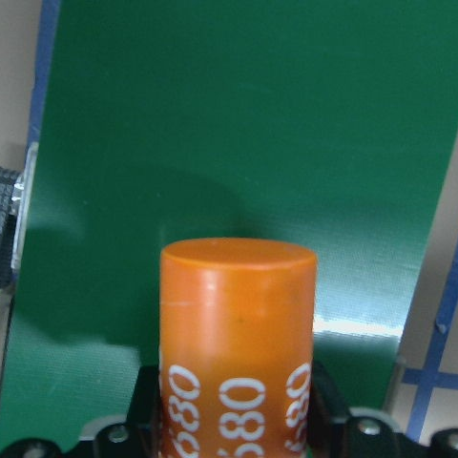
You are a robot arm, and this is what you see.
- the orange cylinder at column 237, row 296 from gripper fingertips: 6.1 cm.
